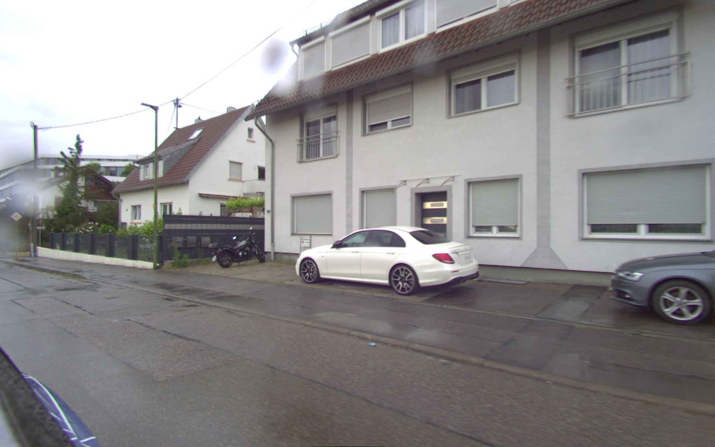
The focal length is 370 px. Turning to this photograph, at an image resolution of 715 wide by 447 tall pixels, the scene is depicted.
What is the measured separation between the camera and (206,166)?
22475 mm

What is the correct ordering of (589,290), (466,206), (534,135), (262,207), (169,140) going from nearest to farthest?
(589,290)
(534,135)
(466,206)
(262,207)
(169,140)

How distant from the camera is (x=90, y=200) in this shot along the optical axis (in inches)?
1559

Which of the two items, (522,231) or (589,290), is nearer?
(589,290)

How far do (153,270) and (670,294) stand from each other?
14433 mm

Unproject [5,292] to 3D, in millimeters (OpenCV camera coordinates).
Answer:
(-8849, 1748, 9491)

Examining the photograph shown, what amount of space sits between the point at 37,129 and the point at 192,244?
2161 centimetres

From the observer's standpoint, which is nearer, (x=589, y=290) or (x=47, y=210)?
(x=589, y=290)

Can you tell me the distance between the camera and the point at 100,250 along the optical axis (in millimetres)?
21756

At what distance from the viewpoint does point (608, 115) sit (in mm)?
8215

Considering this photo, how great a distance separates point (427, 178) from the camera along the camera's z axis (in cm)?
1099

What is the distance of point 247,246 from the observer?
1459cm

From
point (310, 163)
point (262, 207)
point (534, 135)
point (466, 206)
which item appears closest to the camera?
point (534, 135)

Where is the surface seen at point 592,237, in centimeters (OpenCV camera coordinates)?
(543, 32, 840)

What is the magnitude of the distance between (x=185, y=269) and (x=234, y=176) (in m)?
11.7

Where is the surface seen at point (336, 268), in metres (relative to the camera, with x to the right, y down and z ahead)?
(-0.38, 1.11, 9.23)

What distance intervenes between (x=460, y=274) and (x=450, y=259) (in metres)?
0.48

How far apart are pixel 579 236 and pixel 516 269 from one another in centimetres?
164

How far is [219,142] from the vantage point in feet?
75.7

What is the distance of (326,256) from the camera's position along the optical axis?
940 centimetres

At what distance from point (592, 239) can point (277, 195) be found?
11146 mm

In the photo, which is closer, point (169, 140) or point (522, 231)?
point (522, 231)

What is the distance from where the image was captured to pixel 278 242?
15.4 meters
